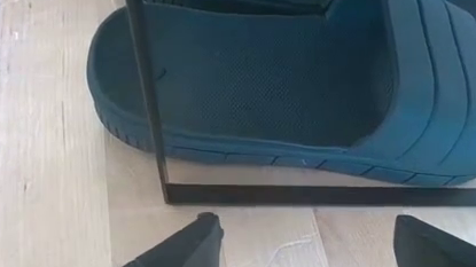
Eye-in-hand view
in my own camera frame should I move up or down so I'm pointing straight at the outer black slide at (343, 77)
up
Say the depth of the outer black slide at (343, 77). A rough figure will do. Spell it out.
eight inches
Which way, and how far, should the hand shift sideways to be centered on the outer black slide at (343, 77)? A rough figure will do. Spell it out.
right by one inch
